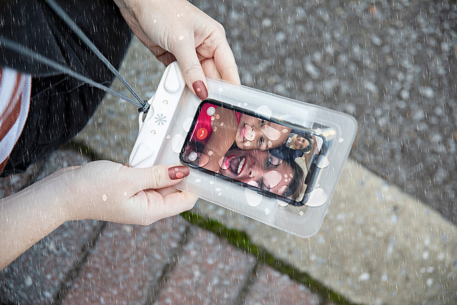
> Which is closer to the camera if you compare the surface at (180, 18) and the surface at (403, 247)?
The surface at (180, 18)
> Which is more close to camera, the waterproof phone pouch at pixel (247, 150) or the surface at (424, 255)?
The waterproof phone pouch at pixel (247, 150)
> What is the depth value of the smartphone at pixel (255, 151)? Roughly is fine. Say it as you would aloud.
Fifty-one centimetres
> how far away is the surface at (24, 46) from the camera in this shot
Roughly is fine. Say it as you would aloud.
Forty-three centimetres
> What's the as-the-crow-flies distance from the surface at (24, 46) to the smartphone at pixel (255, 151)? Roughly is fine. Say it as you would aloud.
Twenty-five centimetres
> How far does the waterproof phone pouch at pixel (247, 150) sit from the surface at (424, 255)? Roughly is fine. Say it as you would aloud.
Thirty-three centimetres
